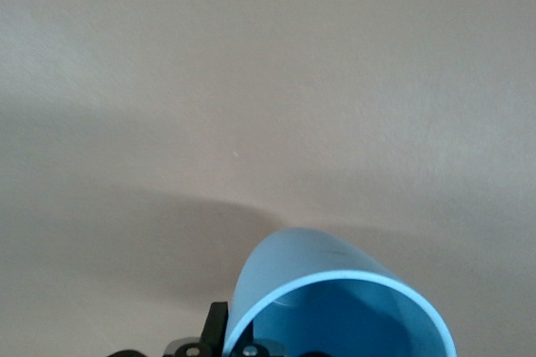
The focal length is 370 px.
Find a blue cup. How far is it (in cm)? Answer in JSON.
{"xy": [312, 293], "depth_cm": 23.2}
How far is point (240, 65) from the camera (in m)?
0.226
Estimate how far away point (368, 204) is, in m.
0.243
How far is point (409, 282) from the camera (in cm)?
25.2
